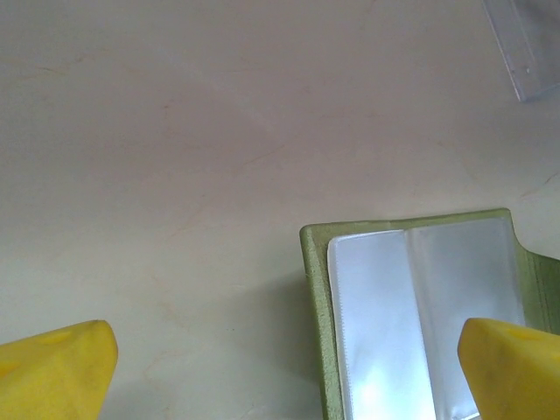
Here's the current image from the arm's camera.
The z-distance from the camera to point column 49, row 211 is 5.7 in.
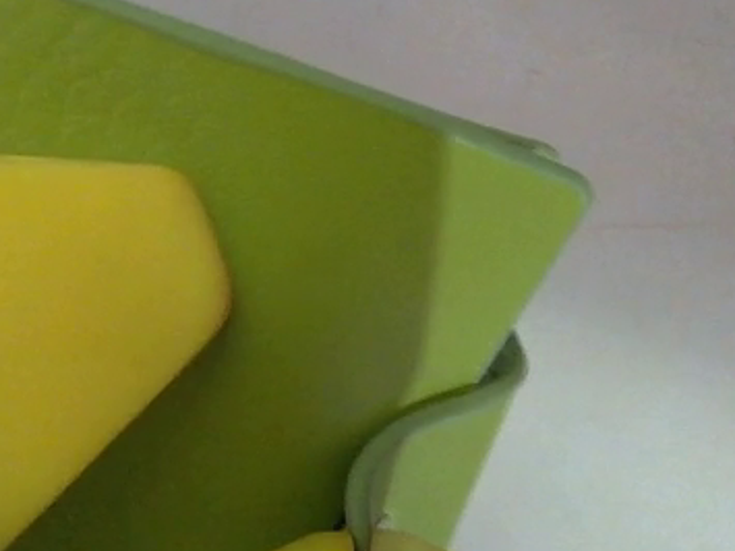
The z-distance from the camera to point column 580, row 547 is 7.9 in.
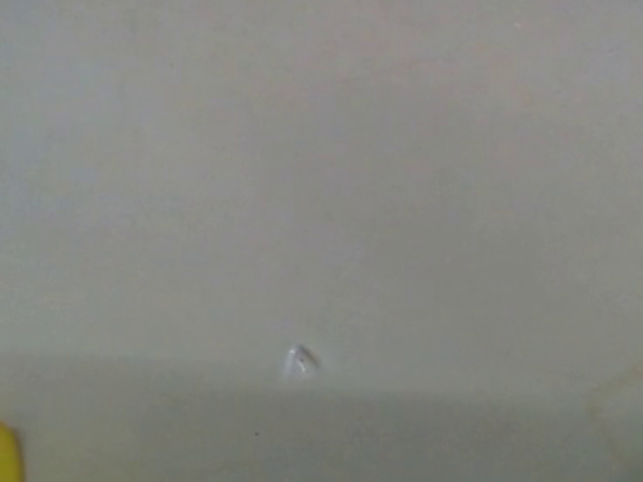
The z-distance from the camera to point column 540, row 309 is 3.6 in.
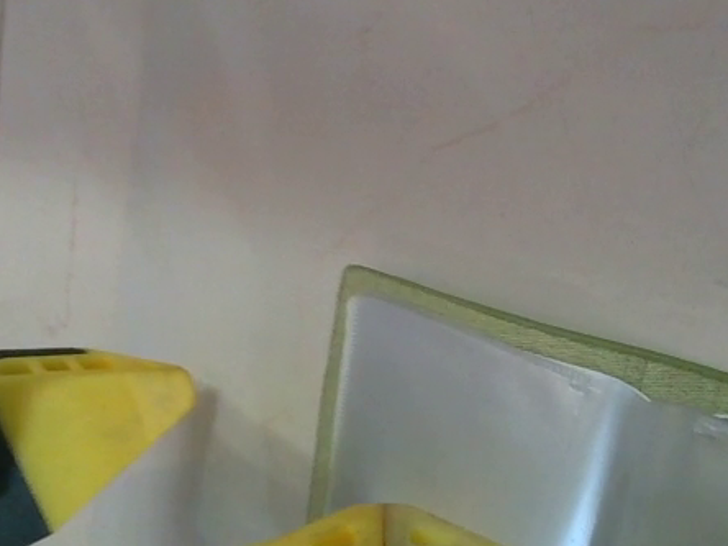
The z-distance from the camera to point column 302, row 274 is 7.5 in.
